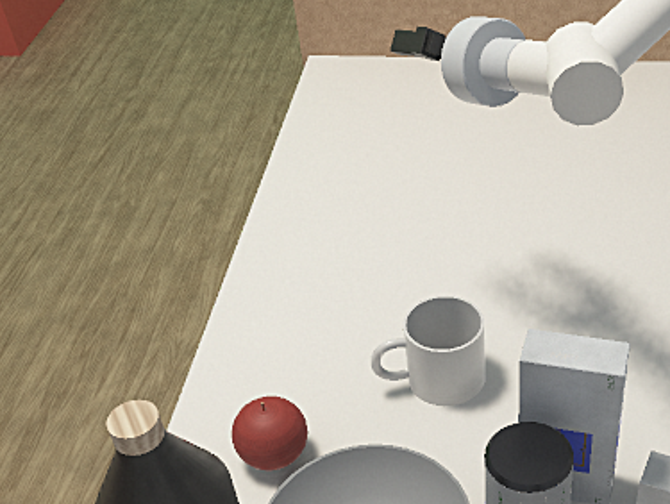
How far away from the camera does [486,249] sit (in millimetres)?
1178

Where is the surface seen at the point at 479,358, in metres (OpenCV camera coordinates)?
(0.142, 0.105, 0.978)

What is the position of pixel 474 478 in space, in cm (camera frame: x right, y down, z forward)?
(13.0, 21.3, 92.4)

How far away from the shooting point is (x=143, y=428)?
60.6 centimetres

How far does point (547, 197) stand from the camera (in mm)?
1242

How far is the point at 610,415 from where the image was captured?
31.51 inches

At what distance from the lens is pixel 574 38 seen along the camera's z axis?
779 millimetres

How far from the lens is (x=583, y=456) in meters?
0.844

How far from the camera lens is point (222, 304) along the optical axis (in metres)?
1.155

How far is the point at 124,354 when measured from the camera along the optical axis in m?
2.132

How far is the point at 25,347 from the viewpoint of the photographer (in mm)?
2184
